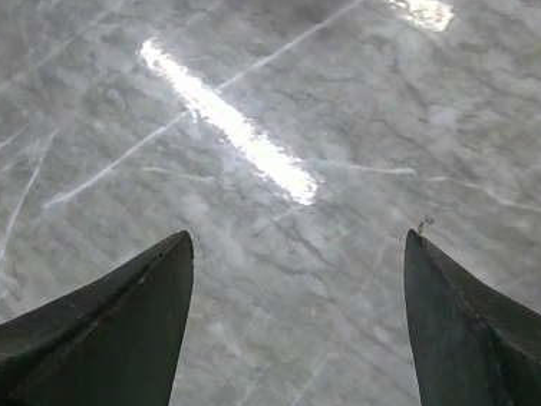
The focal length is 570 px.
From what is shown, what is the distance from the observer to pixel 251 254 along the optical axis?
30.0cm

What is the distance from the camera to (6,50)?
1.166 feet

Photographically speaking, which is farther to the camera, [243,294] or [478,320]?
[243,294]

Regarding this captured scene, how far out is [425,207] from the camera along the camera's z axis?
26.0 cm

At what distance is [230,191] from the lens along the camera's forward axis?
301 mm

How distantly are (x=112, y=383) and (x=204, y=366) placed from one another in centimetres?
23.1

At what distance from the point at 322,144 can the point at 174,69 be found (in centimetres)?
9.4

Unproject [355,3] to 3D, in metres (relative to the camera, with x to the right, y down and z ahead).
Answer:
(0.040, -0.095, 0.263)

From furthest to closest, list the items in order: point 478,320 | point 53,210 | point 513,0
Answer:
point 53,210 > point 513,0 > point 478,320

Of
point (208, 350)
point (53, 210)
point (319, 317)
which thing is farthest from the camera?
point (53, 210)

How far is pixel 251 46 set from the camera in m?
0.288

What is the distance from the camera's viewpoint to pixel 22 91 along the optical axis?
0.353 metres

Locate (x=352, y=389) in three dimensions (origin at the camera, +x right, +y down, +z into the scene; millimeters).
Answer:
(41, 93, 285)

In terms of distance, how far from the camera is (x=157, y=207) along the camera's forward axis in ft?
1.053

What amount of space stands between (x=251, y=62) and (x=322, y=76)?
39mm

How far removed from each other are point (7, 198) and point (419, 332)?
31.5cm

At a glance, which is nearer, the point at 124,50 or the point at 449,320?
the point at 449,320

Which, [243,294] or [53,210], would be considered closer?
[243,294]

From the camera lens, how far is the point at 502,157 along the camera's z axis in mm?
243

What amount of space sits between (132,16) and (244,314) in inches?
6.89

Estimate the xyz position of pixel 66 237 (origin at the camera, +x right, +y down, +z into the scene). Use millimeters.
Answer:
(-122, 20, 350)

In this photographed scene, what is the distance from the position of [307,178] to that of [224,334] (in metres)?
0.099

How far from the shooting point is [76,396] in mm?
83
